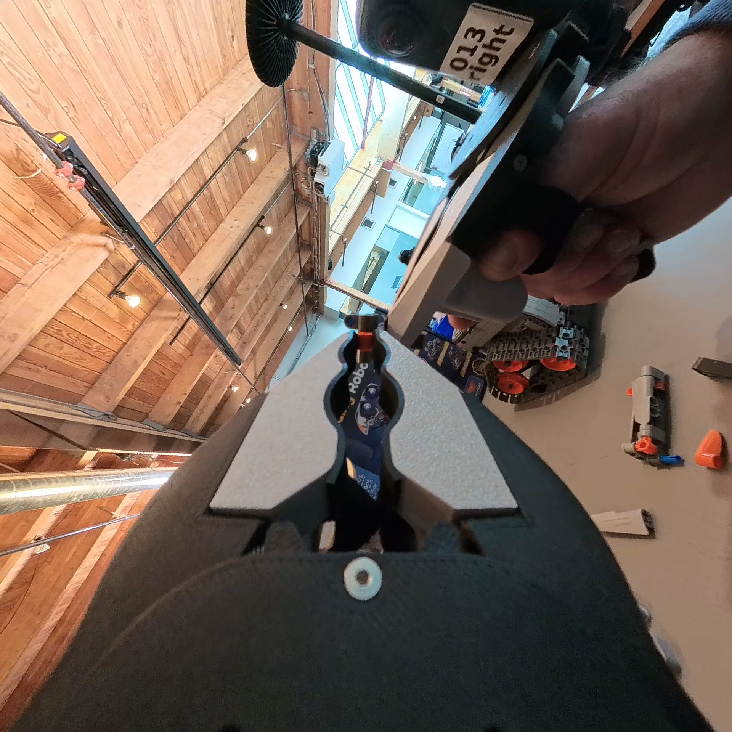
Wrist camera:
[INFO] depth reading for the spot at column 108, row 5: 6.4 feet
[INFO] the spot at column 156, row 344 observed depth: 11.3 feet
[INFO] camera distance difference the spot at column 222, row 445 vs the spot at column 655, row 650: 0.1 feet
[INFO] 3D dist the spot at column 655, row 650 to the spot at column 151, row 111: 12.3 feet
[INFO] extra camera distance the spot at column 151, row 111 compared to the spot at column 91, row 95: 1.4 feet
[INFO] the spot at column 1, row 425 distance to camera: 5.5 feet
